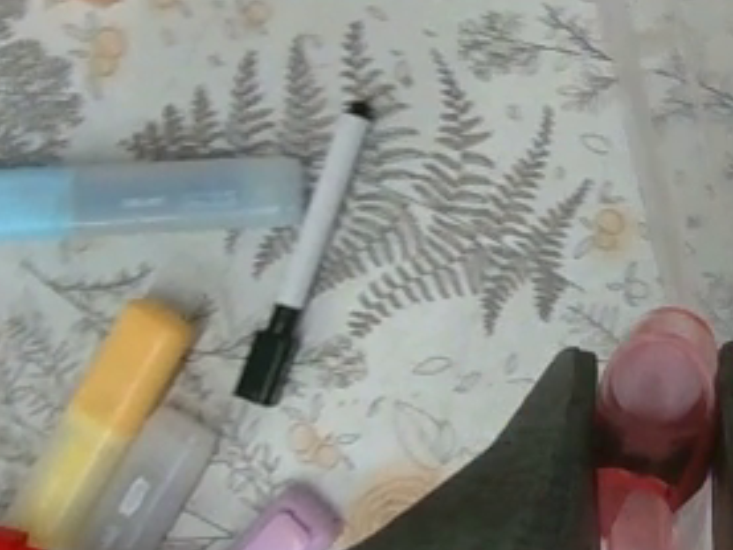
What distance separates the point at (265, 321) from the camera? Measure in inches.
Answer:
16.0 inches
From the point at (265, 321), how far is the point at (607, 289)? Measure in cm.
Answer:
11.5 centimetres
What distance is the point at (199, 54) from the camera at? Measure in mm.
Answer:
413 millimetres
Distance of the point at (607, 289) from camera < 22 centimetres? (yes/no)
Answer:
no
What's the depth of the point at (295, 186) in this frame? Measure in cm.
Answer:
39.4 centimetres
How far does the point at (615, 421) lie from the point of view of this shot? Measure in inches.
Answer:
4.6 inches
